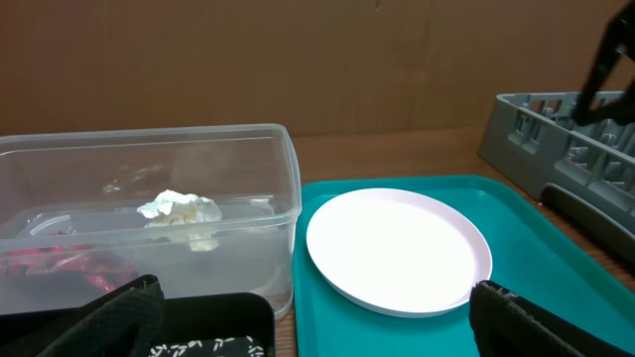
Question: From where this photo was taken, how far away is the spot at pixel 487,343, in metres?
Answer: The spot at pixel 487,343 sits about 0.086 metres away.

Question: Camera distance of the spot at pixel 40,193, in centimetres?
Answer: I'd say 37.5 centimetres.

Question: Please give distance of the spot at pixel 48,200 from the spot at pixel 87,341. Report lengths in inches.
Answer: Estimated: 16.6 inches.

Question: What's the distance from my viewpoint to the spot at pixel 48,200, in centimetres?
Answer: Looks like 38.1 centimetres.

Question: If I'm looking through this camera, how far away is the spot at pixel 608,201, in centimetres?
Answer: Close to 35.5 centimetres.

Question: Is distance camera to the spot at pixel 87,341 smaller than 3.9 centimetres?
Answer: no

